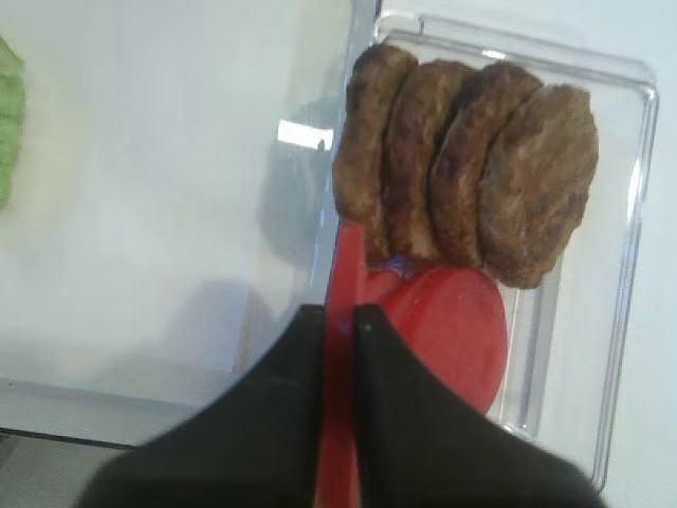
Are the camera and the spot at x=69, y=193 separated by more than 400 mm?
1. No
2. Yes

1.

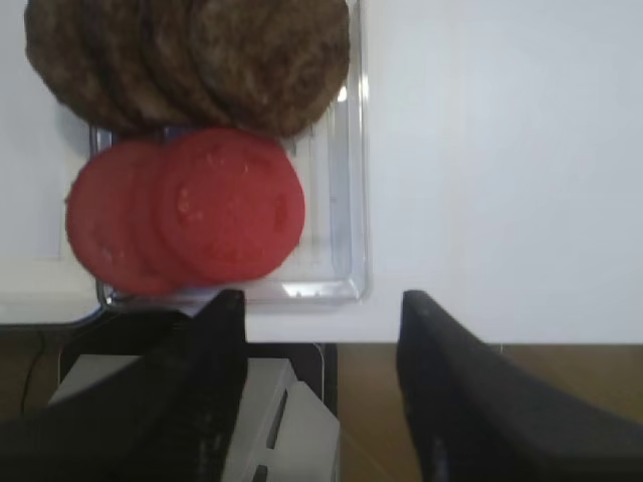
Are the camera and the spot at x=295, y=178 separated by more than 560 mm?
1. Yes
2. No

2.

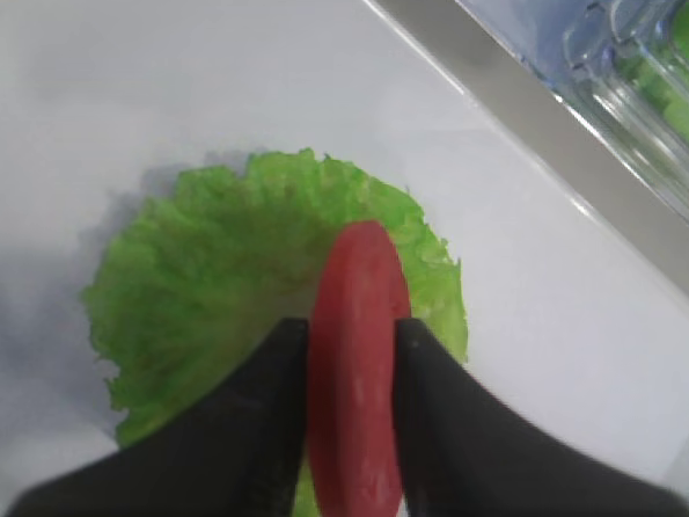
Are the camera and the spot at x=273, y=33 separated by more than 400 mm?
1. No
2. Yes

1.

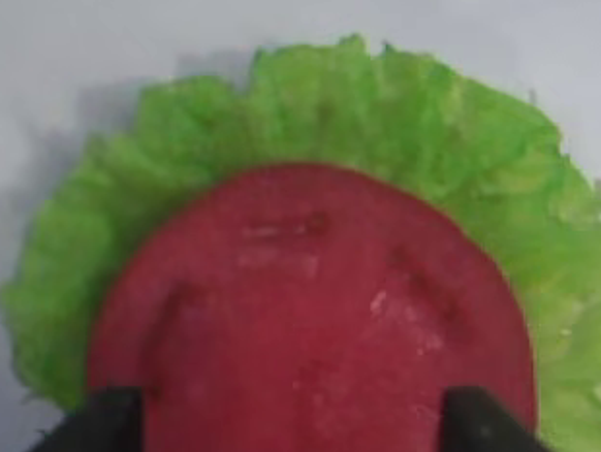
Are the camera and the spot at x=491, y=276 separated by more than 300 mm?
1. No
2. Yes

1.

